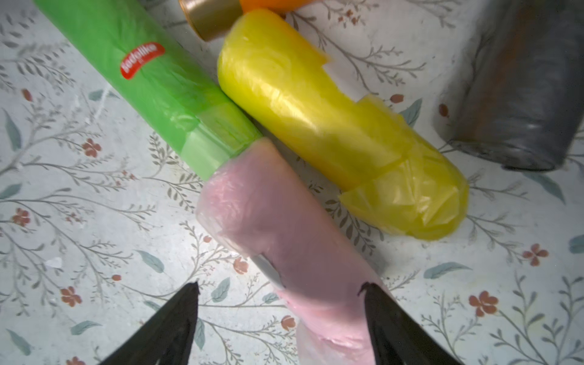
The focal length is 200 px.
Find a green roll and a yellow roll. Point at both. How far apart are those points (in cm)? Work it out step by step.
Green roll: at (140, 60), depth ≈ 10.7 cm
Yellow roll: at (404, 188), depth ≈ 9.6 cm
Difference across the image ≈ 14.5 cm
Depth difference = 10.7 - 9.6 = 1.1 cm
Straight-line distance = √(difference across the image² + depth difference²) = √(14.5² + 1.1²) = 14.5 cm
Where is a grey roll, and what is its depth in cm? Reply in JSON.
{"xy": [522, 113], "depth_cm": 10.1}
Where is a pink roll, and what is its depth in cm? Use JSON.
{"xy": [260, 213], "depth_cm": 10.4}
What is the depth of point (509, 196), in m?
0.14
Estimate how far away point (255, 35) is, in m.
0.10
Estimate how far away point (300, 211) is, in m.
0.11
